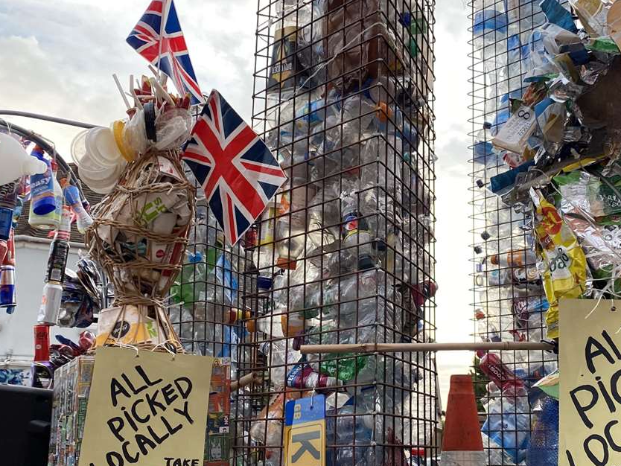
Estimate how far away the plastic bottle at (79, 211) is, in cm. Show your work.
Edges: (66, 184), (88, 229)
Physical size ≈ 38.6 cm
Size in pixels = sqrt((88 - 66)^2 + (229 - 184)^2) = 50 px
Focal length ≈ 710 px
Depth = focal length * physical size / size in pixels = 710 * 38.6 / 50 = 548.1 cm
